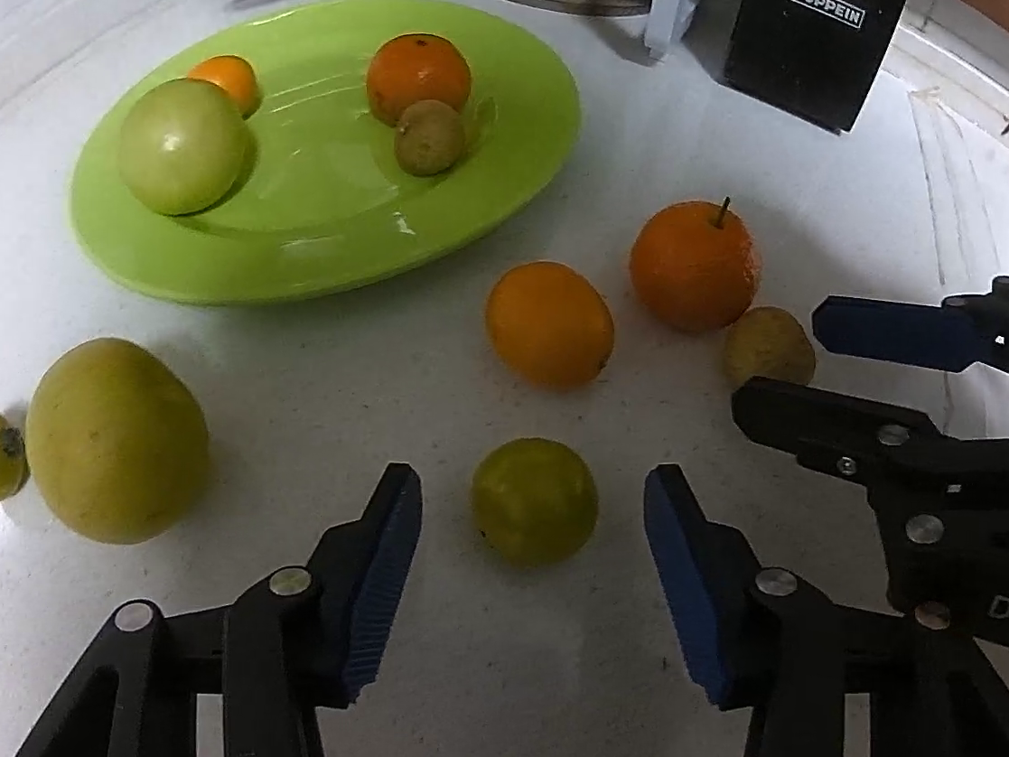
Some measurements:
Q: Give a pixel on a green plate, and its distance along the optical axis in cm.
A: (521,172), 18.6 centimetres
Q: Point to a small green fruit.
A: (533,500)
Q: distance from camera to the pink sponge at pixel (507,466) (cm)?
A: not in this picture
